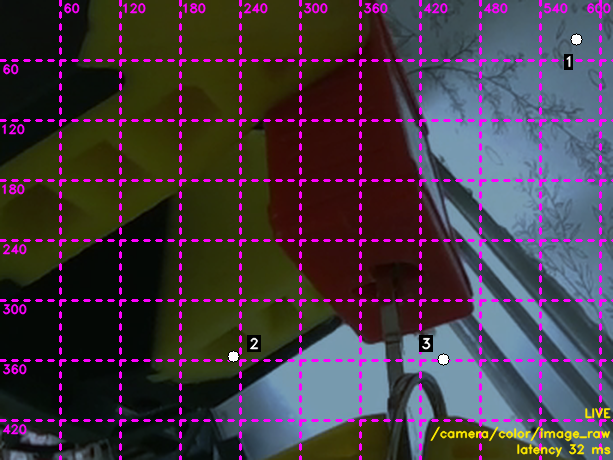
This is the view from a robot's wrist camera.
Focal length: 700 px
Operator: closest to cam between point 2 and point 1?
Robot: point 2
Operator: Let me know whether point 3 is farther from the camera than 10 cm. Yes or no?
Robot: yes
